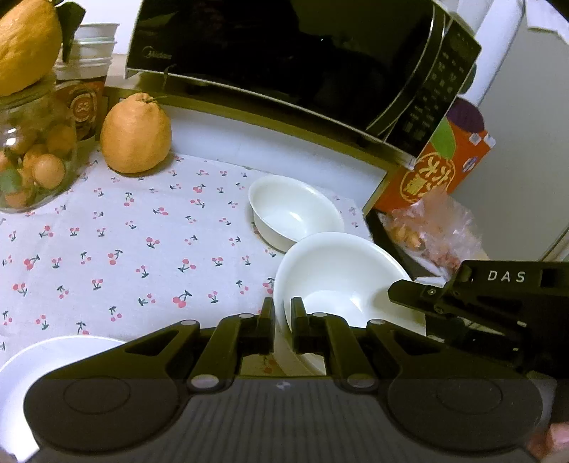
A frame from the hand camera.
Prompt: Compare the black microwave seen at 285,53 with the small white bowl seen at 295,210: which one is closer to the camera?
Response: black microwave

Prompt: For this image, determine the depth of the large orange fruit seen at 135,135. In metres, please. Round it. Digits only.
Response: 0.24

Prompt: Depth reading at the large shallow white bowl seen at 338,271? In metres, please. Round it. Digits only.
Response: 0.21

Prompt: What is the true 3D distance from the black microwave seen at 285,53 to the red carton seen at 434,167? In metres, please. Round it. Digits only.
Response: 0.48

Prompt: need distance the large shallow white bowl seen at 338,271 to the surface at 100,156
In metres, please. Round it. Digits only.
Response: 0.32

Prompt: What's the depth to the red carton seen at 434,167? In metres, please. Round it. Digits only.
Response: 0.55

Prompt: Quick one: depth of the cherry-print tablecloth seen at 142,249? In metres, please. Round it. Digits only.
Response: 0.22

Prompt: Is the surface at 100,156 or is the surface at 212,20 the farther one from the camera?
Response: surface at 100,156

